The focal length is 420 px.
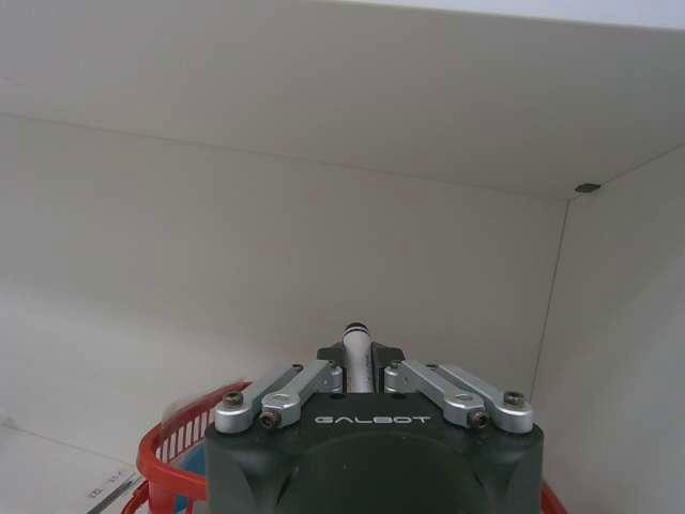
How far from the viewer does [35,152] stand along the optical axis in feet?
1.491

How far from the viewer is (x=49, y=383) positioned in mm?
452

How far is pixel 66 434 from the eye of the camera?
1.465 feet

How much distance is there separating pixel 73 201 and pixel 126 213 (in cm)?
6.6

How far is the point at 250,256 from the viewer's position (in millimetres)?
411

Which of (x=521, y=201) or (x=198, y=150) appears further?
(x=198, y=150)

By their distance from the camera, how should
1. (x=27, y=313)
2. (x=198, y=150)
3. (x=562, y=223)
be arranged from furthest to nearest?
(x=27, y=313)
(x=198, y=150)
(x=562, y=223)

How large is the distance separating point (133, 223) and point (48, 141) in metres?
0.136

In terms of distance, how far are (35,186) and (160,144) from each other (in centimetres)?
15.5

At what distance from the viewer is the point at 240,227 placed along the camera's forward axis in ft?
1.359

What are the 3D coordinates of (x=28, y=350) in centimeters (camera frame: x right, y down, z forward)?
(-33.9, 9.9, 45.7)

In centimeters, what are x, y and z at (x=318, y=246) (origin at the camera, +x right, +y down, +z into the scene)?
(-1.8, -1.3, 39.9)

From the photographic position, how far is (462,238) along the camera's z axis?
37.5cm

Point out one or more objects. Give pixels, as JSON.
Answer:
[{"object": "pen", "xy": [359, 346]}]

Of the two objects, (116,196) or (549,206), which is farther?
(116,196)

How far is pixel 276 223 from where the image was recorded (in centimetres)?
40.7

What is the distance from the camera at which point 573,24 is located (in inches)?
5.58

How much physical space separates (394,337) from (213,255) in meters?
0.194
